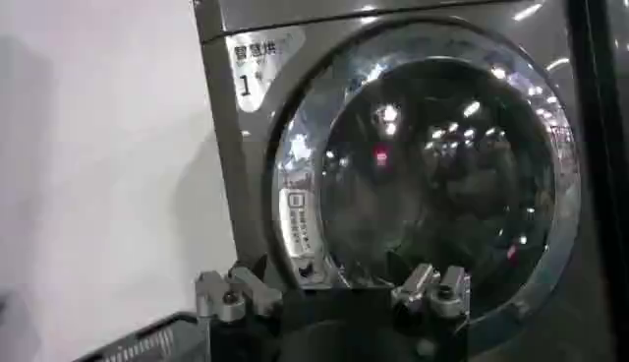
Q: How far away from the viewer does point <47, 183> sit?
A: Depth: 99.8 cm.
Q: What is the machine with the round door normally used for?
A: doing laundry
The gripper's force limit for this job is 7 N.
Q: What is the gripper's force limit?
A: The gripper's force limit is 7 N.
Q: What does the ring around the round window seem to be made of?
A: It seems to be made of shiny metal or chrome-finished plastic.
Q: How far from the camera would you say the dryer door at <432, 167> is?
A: Maybe 56.3 cm.
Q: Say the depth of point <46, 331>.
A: Close to 97.3 cm.
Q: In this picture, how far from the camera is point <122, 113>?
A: Close to 106.2 cm.
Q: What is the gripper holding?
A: The gripper doesn't appear to be holding anything.
